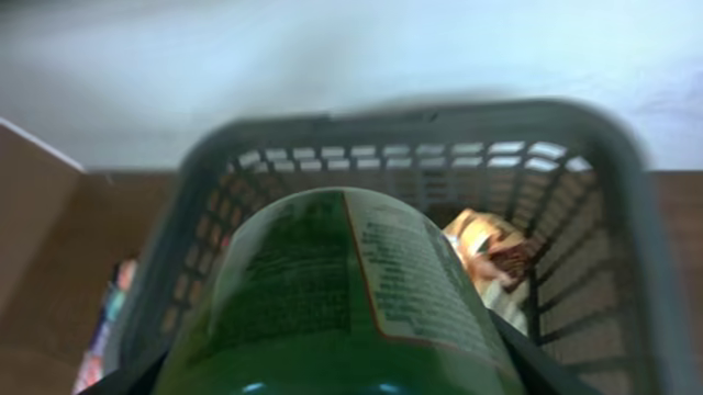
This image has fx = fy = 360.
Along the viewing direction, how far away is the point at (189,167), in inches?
15.6 inches.
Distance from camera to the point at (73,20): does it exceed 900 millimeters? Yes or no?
No.
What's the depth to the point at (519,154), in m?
0.346 meters.
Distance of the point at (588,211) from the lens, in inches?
12.1 inches.
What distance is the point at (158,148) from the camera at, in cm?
76.7 centimeters.
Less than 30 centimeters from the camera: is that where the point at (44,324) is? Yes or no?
No.
